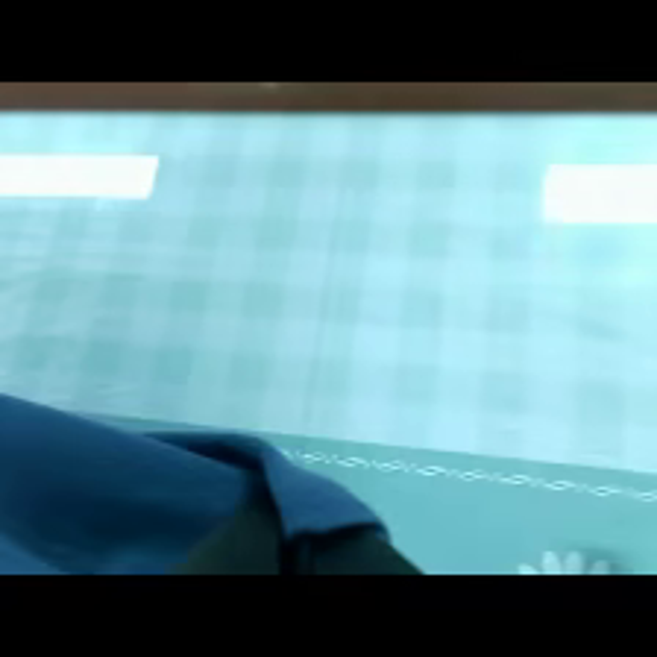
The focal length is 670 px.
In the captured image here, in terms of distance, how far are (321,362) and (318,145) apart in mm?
255

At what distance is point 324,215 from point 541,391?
28.1 centimetres

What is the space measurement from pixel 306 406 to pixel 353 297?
0.120m

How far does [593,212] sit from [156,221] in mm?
448

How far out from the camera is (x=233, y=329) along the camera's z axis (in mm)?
677

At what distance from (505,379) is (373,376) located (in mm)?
119

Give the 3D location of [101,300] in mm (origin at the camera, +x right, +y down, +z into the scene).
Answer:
(-197, -69, 718)

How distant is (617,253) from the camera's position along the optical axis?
0.634 meters

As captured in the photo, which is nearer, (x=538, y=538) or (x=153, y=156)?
(x=538, y=538)

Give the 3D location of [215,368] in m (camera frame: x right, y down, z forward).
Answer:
(-0.069, 0.003, 0.666)

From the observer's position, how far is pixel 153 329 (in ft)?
2.277

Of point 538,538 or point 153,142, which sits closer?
point 538,538

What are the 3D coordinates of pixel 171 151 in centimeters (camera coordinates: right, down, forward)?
(-13.0, -24.5, 76.8)

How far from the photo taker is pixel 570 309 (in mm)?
624

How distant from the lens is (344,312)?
66.3cm

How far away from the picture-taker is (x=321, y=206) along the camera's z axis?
0.710 meters

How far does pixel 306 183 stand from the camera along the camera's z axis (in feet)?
2.373

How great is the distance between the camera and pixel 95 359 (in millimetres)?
694

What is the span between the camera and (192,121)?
777mm

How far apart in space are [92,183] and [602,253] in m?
0.549
